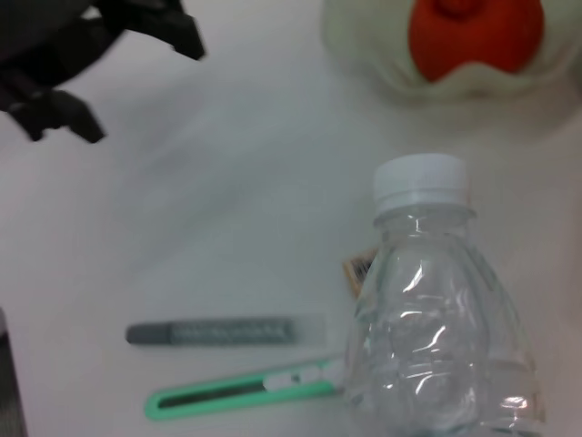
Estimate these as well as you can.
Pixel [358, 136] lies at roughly 15.4 in from the camera.
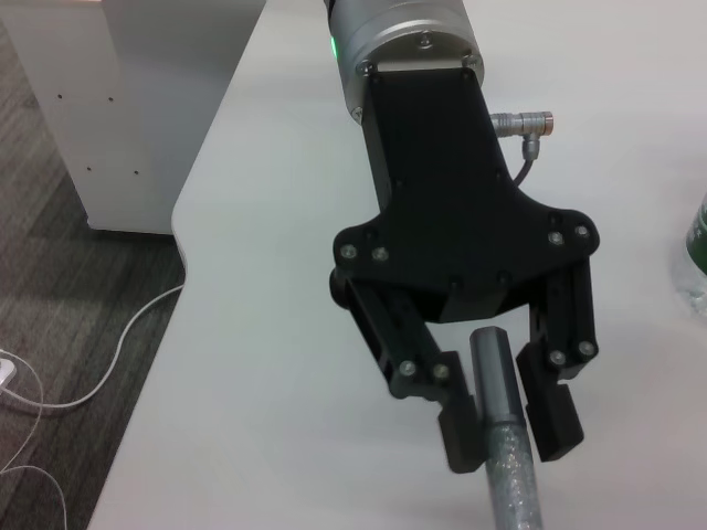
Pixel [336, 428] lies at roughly 11.7 in from the camera.
